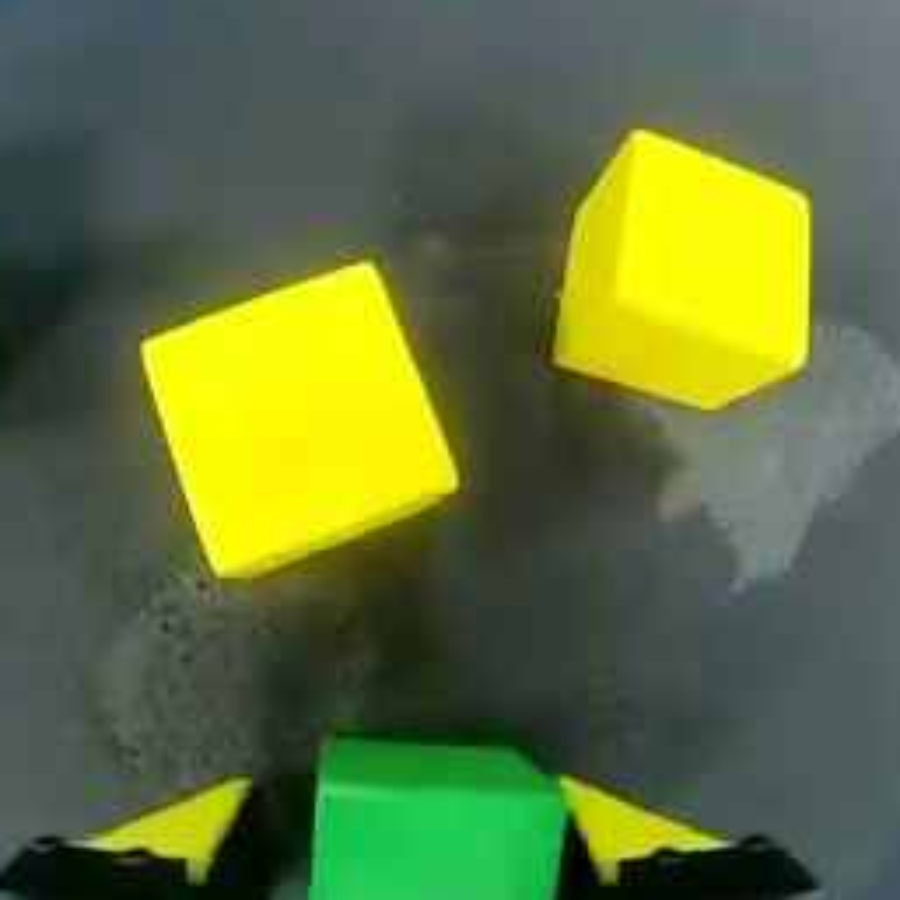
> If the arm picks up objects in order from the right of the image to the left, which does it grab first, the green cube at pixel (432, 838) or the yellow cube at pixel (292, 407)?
The green cube
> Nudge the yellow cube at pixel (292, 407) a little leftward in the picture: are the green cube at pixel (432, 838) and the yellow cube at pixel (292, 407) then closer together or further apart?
Further apart
